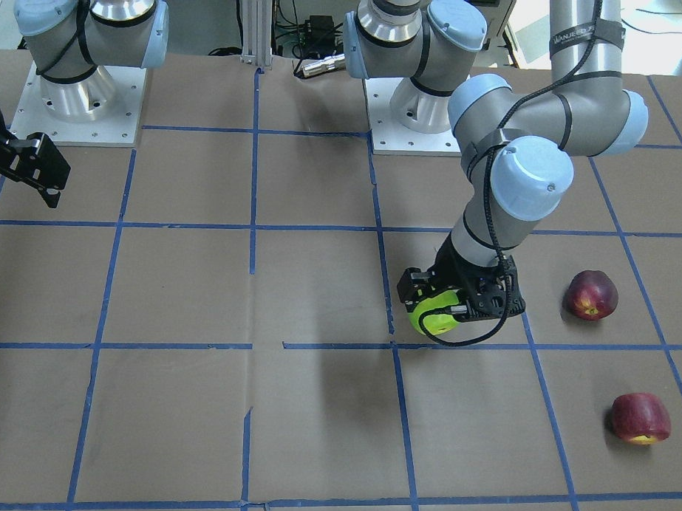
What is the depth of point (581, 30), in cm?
58.0
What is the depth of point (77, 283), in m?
0.896
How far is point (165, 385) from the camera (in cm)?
81.5
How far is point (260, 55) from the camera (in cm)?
117.0
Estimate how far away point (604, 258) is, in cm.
97.6
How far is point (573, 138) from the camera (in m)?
0.589
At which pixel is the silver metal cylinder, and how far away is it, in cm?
(322, 65), 117.7 cm
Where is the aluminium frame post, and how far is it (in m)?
(256, 21), 1.099 m
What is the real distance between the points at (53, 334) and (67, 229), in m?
0.211
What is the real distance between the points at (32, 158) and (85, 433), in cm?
45.6
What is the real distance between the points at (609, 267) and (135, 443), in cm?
89.0
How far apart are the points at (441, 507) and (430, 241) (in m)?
0.462
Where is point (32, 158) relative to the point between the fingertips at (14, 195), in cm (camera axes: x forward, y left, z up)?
-9.2, -6.7, 2.1
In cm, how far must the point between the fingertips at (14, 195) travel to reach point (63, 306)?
33.4
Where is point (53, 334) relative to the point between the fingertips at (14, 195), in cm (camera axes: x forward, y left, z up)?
26.6, 7.9, -19.0
